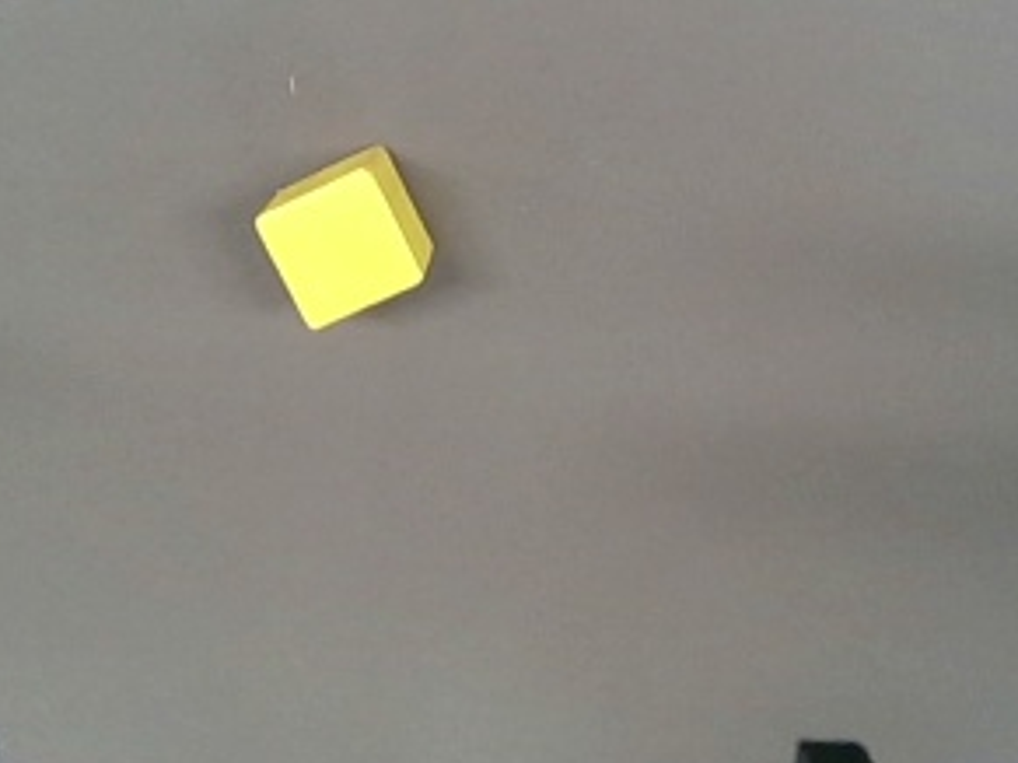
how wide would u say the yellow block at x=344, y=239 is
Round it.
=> Something like 6 centimetres.
